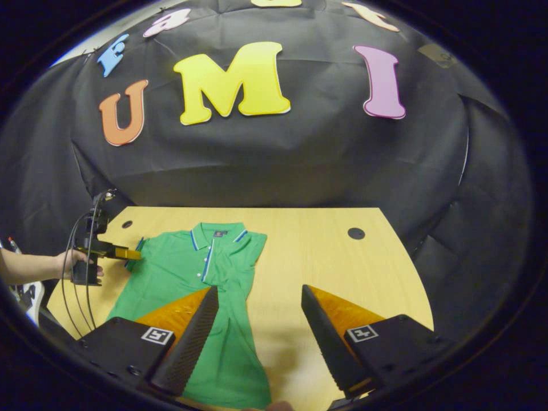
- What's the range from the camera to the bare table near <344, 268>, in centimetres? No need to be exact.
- 39 cm
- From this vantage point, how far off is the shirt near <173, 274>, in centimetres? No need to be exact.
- 37 cm
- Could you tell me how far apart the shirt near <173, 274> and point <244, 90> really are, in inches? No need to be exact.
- 23 in
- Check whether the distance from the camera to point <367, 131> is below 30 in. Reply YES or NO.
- YES
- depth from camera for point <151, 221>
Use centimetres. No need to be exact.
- 60 cm
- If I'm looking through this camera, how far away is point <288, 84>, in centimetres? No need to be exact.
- 41 cm
